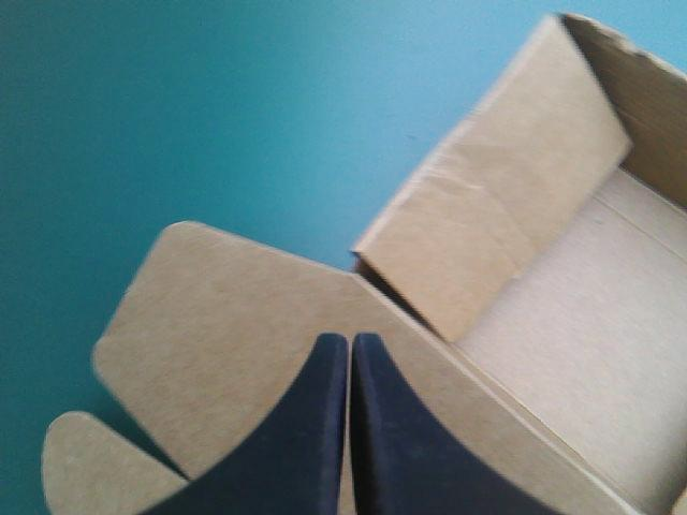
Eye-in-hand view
the camera and the spot at pixel (567,320) less than 600 mm apart? Answer yes or no.
=> Yes.
the camera and the spot at pixel (597,273) less than 240 mm apart? Answer yes or no.
=> No.
the camera and the spot at pixel (224,227) less than 780 mm apart? Answer yes or no.
=> Yes.
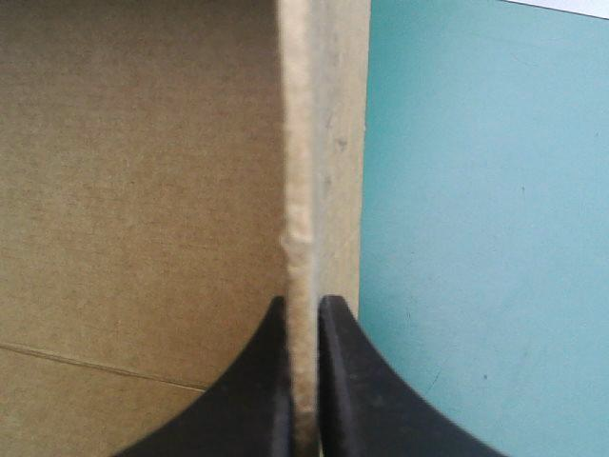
the camera and the spot at pixel (597,326) less than 800 mm apart? Answer yes or no.
=> Yes.
the camera and the spot at pixel (559,302) less than 1000 mm apart? Answer yes or no.
=> Yes.
the camera and the spot at pixel (519,376) less than 260 mm apart? Answer yes or no.
=> No.
